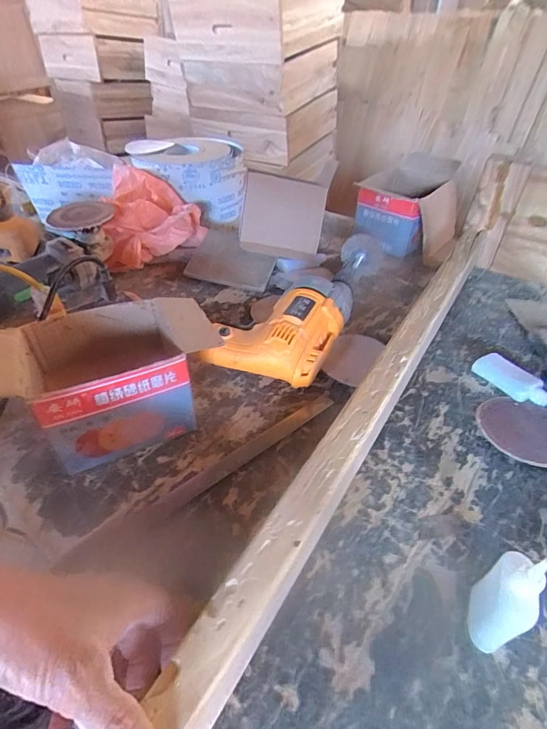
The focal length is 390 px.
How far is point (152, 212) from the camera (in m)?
0.61
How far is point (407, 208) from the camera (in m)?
0.64
